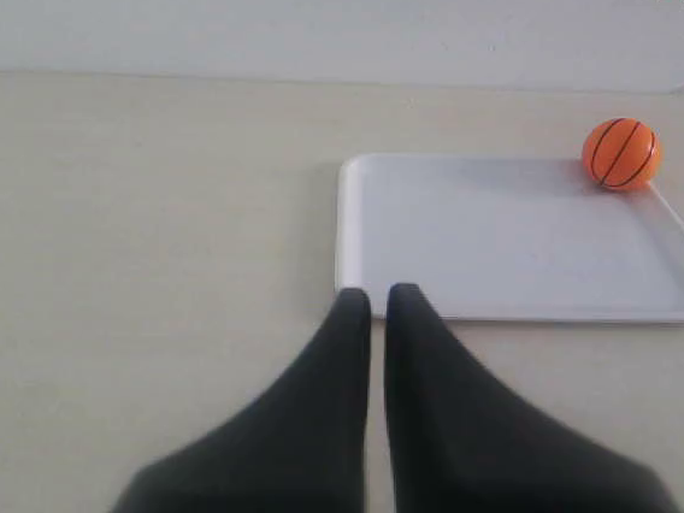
The white tray at (525, 284) sideways from the fingers: how far? 98 mm right
How far left/right must the TCP travel to sit in line with the ball at (621, 152)? 192 mm right
What's the approach distance from the fingertips to the white tray at (525, 284)? 256 mm
What's the camera's distance to the ball at (621, 152)? 474 mm
